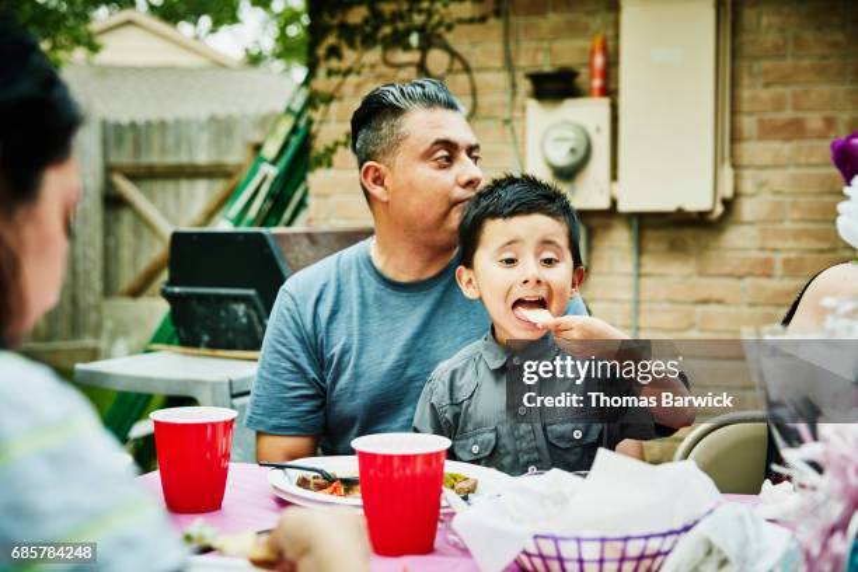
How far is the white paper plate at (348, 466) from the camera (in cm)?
129.4
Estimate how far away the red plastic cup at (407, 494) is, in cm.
106.2
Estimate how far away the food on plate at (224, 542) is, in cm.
86.3
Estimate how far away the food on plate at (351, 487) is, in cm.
128.6
